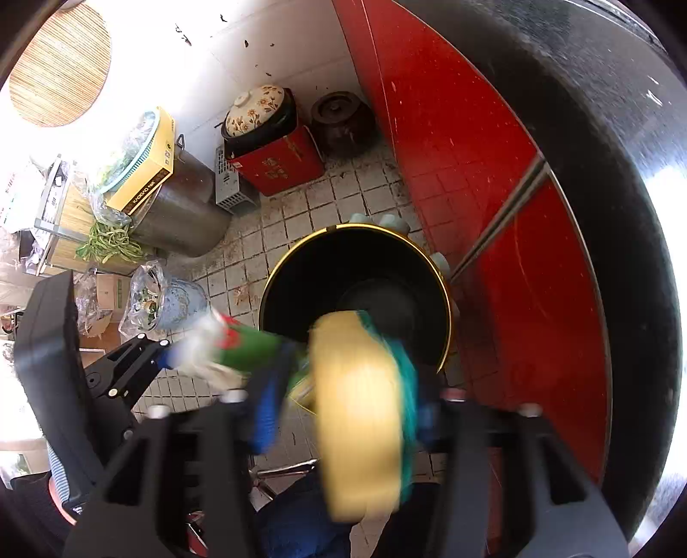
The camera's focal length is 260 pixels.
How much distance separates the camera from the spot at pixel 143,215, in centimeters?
Approximately 63.4 centimeters.
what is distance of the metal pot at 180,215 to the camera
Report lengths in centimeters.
Approximately 76.6 centimeters.
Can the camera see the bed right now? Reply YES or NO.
NO.
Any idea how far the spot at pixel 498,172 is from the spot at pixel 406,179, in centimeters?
Approximately 53.5 centimeters.
